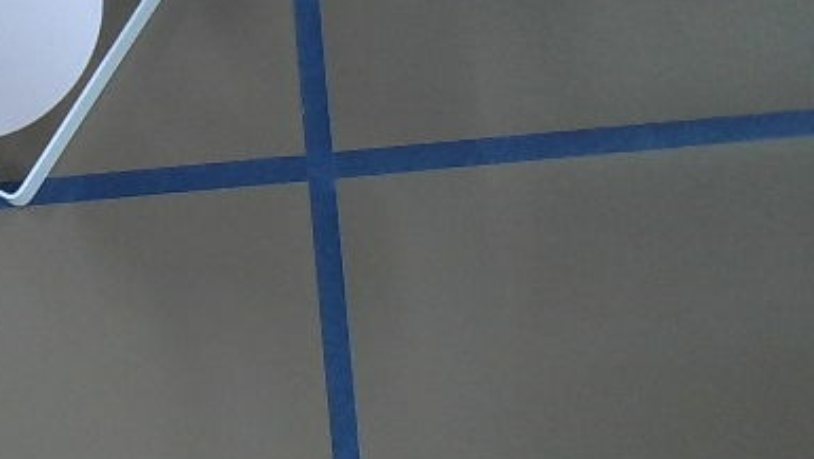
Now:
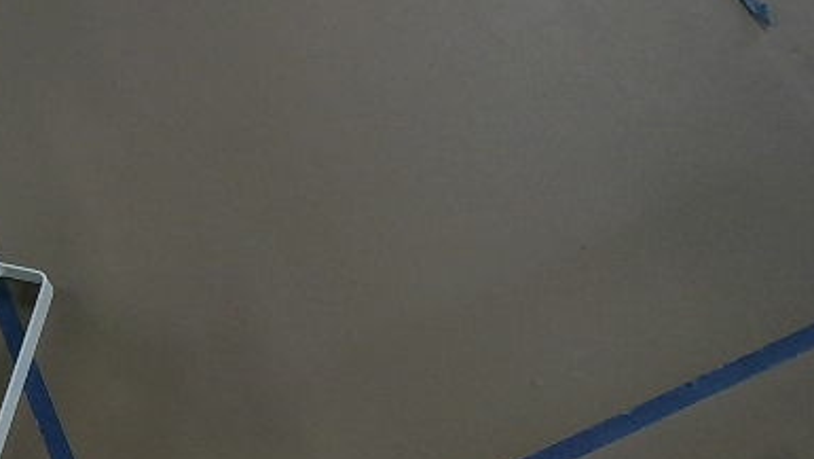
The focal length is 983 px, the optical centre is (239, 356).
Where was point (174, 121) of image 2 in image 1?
out of view
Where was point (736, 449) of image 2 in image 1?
out of view
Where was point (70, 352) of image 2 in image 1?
out of view
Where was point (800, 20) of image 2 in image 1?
out of view
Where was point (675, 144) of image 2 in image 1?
out of view
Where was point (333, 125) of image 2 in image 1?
out of view
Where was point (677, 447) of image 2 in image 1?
out of view
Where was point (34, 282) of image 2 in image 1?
out of view
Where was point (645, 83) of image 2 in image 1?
out of view
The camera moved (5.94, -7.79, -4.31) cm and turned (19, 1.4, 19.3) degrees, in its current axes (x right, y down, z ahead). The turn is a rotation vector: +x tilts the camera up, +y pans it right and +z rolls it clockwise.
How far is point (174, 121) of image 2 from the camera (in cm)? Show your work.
Match in image 1: out of view, so can't triangulate
Depth ≈ 49.9 cm
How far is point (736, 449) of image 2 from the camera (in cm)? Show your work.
Match in image 1: out of view, so can't triangulate
Depth ≈ 42.2 cm
